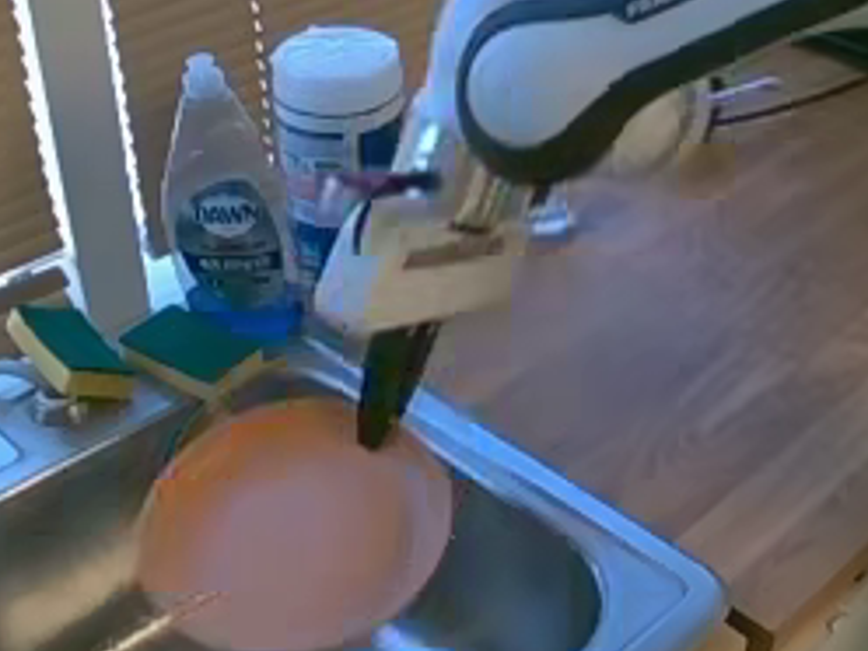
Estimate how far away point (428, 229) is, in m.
0.85
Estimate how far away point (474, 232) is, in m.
0.92
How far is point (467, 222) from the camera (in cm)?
88.0
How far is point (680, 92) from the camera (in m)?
0.79
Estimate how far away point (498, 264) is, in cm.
96.2
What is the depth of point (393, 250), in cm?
82.6
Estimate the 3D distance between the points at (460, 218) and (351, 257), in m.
0.08
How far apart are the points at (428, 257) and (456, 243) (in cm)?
3.6
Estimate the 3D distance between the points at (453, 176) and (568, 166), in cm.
13.2
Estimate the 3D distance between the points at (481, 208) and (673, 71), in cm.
20.9
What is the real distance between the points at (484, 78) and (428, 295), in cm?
19.4
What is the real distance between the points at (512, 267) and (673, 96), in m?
0.24
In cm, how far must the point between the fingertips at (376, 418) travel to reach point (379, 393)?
2.4
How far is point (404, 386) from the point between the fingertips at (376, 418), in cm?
3.2
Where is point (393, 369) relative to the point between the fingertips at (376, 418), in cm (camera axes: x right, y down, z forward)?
1.3, -3.6, -2.6
